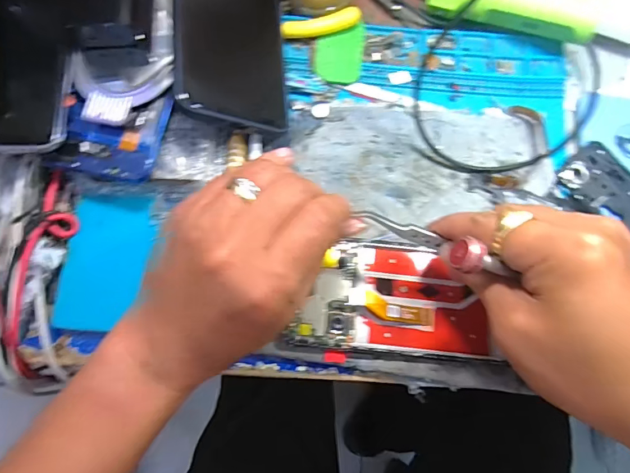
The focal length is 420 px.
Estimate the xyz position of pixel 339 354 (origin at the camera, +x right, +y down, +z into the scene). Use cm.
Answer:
(1.5, 7.5, 26.6)

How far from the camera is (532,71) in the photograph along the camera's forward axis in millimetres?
328

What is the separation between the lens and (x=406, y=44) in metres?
0.329

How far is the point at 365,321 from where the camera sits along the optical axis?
0.899 ft

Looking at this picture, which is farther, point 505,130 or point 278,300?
point 505,130

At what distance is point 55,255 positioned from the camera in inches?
10.45

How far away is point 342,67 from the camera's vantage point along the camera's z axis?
319mm

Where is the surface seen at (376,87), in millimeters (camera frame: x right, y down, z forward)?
(47, -113, 319)

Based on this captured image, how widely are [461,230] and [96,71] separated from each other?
0.810 feet

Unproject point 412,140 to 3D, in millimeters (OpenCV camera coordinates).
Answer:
(72, -71, 310)

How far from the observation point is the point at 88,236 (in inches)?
11.22

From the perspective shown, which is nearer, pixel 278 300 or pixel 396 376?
pixel 278 300

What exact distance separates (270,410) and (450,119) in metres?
0.380

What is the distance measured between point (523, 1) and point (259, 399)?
0.470 metres

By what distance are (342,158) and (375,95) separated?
5.8cm

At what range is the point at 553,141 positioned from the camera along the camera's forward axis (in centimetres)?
31.7

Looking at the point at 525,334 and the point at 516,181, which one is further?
the point at 516,181

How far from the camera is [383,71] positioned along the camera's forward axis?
1.058 ft

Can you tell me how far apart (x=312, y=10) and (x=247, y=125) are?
0.135m

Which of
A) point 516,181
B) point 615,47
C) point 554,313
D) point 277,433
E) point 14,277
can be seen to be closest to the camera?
point 554,313

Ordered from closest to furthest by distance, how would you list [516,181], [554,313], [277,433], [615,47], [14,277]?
[554,313] < [14,277] < [516,181] < [615,47] < [277,433]

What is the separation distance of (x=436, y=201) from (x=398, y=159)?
0.134 ft

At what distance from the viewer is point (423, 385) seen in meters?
0.273
